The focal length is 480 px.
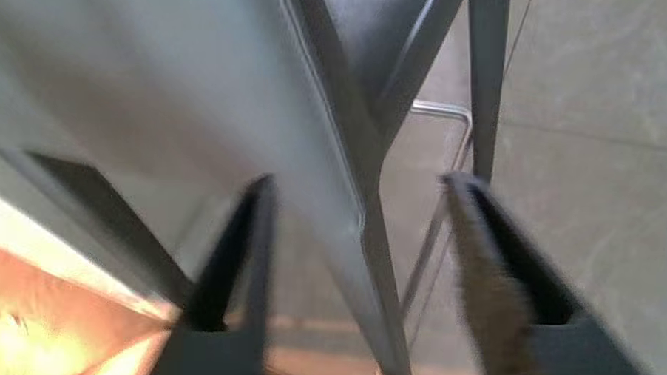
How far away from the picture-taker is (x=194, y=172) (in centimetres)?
28.8

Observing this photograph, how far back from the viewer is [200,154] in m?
0.260

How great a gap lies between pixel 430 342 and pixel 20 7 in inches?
26.70

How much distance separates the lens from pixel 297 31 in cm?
17.0

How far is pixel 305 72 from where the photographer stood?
0.182 metres

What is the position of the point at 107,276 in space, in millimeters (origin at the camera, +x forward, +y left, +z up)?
(918, 442, -176)

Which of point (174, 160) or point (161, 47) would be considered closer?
point (161, 47)

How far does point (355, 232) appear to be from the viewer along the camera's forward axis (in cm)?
28.0

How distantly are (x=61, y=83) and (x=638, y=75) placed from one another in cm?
102.4

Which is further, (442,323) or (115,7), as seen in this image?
(442,323)

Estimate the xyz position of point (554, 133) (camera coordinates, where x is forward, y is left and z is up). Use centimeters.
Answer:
(90.3, -41.8, 10.1)

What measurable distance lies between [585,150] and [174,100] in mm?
839

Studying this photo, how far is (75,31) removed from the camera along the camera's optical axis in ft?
0.653

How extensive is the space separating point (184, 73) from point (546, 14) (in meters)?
1.096

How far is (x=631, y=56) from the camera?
0.968m

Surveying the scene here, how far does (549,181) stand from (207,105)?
77.4 cm

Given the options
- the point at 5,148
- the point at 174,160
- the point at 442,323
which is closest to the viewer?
the point at 174,160

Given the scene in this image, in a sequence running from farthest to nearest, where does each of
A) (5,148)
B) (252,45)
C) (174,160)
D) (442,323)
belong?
(442,323) > (5,148) > (174,160) > (252,45)

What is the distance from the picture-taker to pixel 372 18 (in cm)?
31.2

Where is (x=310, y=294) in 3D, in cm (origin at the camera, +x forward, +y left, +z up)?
(81.4, 3.9, -18.4)

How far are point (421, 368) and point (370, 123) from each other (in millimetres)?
561

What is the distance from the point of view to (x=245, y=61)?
175mm

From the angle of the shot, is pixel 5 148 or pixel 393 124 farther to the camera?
pixel 5 148
